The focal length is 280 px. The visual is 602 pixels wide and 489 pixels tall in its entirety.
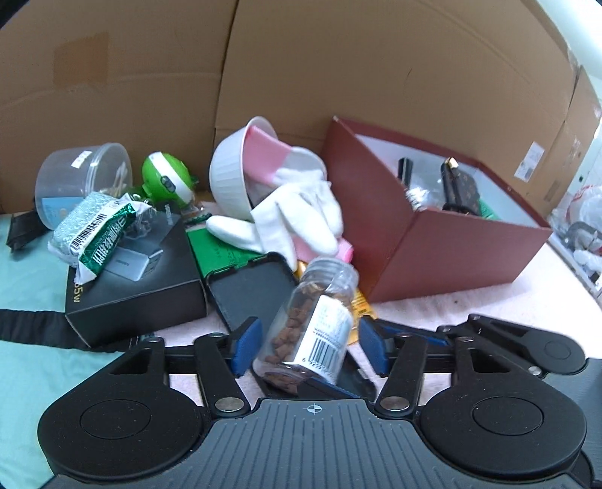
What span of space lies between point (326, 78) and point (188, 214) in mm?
207

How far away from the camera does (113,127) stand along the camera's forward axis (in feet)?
0.736

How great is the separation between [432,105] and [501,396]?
0.371 metres

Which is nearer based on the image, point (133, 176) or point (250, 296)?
point (250, 296)

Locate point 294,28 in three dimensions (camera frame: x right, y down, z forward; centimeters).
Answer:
(-1.8, -23.0, 21.6)

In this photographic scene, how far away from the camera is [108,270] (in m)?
0.155

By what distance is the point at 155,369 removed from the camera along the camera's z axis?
0.071m

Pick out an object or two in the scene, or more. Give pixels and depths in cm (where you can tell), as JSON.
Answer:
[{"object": "black phone case", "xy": [252, 290], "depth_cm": 20.6}, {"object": "green gadget", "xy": [166, 181], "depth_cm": 21.3}, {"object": "white bowl", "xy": [230, 177], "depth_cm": 22.9}, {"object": "black box", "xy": [139, 286], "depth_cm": 15.5}, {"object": "green packet", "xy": [98, 230], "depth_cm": 14.4}, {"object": "clear tub", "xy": [83, 177]}]

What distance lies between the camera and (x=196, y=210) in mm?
269

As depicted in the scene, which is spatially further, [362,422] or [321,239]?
[321,239]

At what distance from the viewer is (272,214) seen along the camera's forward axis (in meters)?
0.231

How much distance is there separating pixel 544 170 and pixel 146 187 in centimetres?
78.2

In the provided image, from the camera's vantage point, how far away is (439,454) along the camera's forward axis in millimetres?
44

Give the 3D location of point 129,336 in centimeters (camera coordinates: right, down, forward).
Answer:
(-13.2, 5.9, 16.7)

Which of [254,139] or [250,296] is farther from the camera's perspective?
[254,139]

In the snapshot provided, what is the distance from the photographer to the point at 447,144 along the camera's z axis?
0.367 m

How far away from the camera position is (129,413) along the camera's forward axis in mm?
49

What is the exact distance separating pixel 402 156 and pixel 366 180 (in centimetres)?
15.5
